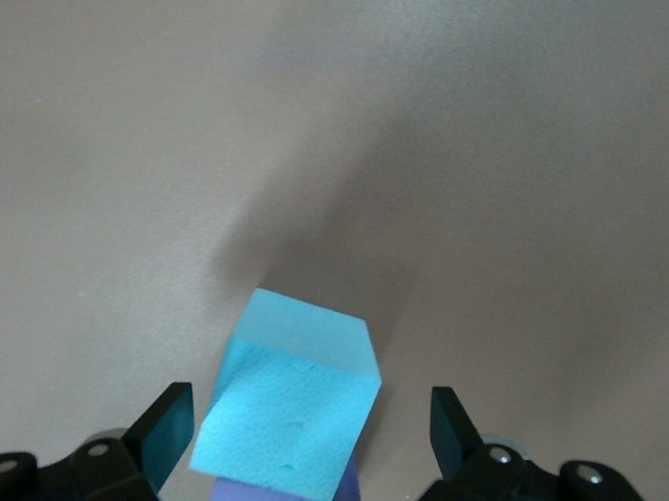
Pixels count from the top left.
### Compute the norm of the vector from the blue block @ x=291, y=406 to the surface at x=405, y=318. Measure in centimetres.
8.3 cm.

